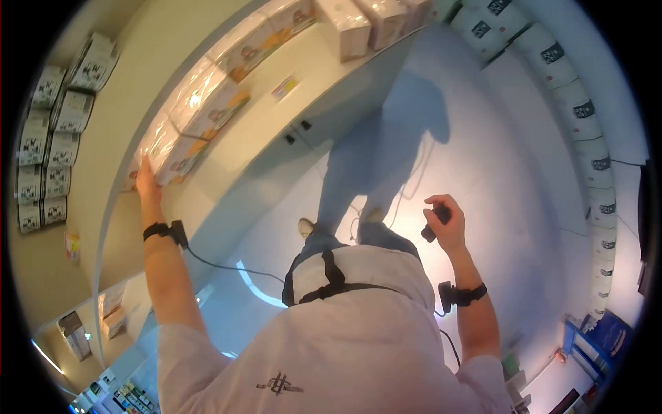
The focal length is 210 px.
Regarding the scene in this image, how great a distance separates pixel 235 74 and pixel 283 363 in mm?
640

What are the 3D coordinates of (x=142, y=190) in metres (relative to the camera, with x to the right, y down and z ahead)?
(-0.451, -0.057, 0.354)

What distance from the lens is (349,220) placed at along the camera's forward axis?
1.385 metres

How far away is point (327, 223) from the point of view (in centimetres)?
140.2

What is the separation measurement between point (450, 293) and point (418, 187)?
41.29 inches

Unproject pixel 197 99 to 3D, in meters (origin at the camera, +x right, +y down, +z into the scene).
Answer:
(-0.294, -0.253, 0.347)

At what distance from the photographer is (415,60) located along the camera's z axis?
1.044 metres

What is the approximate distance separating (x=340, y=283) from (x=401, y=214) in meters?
1.072

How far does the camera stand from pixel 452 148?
1.263m

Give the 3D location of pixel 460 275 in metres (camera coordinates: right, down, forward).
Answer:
(0.262, 0.123, 0.363)

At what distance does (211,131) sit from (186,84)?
0.157 meters

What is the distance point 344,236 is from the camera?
139.7 cm

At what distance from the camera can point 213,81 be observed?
0.340 metres

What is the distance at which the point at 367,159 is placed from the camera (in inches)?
50.52

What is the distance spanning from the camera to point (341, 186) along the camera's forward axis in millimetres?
1322

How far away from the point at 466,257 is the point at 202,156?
712 mm

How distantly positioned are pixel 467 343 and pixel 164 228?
2.293 ft

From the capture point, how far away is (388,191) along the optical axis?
1339mm
